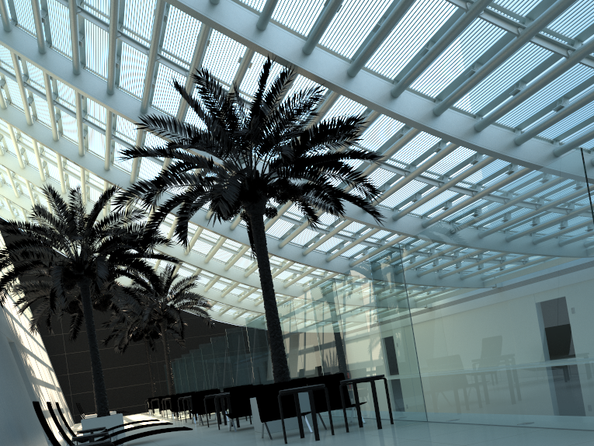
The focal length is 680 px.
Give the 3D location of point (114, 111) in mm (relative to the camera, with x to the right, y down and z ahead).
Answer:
(-4847, -2893, 18779)

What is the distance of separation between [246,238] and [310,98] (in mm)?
12859

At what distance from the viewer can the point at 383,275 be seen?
9.89 metres

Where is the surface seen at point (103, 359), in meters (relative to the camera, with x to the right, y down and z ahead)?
(-11.76, 8.21, 40.37)

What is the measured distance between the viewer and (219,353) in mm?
23007

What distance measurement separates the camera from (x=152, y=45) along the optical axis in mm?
15560

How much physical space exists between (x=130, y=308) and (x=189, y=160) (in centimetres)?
1974

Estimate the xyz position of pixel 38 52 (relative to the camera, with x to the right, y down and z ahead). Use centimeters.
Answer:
(-666, -430, 1848)

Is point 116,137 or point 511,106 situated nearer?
point 511,106

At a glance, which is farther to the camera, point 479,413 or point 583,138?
point 583,138

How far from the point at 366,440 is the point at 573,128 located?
29.5 feet

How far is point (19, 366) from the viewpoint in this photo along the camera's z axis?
19973 mm

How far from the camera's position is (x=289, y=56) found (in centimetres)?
1357

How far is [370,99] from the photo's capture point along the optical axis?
1386 centimetres

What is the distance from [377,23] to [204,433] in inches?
346

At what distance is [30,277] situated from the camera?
40.5 metres

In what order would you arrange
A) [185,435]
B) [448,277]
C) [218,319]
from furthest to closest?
1. [218,319]
2. [185,435]
3. [448,277]

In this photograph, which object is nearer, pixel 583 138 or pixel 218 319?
pixel 583 138

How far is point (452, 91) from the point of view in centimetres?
1401

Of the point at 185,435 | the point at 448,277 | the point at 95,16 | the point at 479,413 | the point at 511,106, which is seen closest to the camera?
the point at 479,413

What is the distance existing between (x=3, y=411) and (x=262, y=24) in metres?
8.60

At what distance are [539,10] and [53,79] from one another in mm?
14275

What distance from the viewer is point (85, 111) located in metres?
21.6
